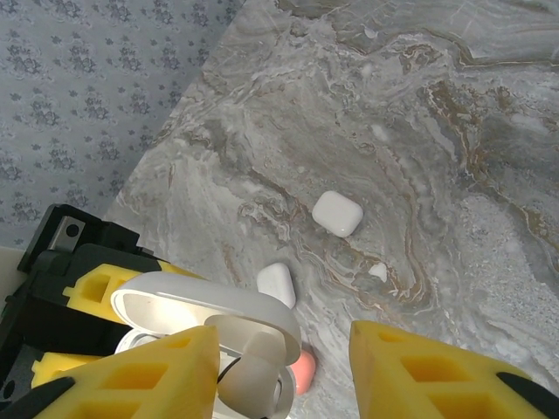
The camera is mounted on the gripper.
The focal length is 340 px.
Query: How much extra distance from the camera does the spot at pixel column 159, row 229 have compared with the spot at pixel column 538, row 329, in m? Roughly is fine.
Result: 0.29 meters behind.
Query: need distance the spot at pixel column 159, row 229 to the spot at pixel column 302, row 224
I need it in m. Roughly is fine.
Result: I'd say 0.27 meters.
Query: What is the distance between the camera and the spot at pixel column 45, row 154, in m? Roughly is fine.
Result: Looks like 0.62 meters.
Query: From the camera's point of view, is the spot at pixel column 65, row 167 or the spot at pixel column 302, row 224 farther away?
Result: The spot at pixel column 65, row 167 is the more distant one.
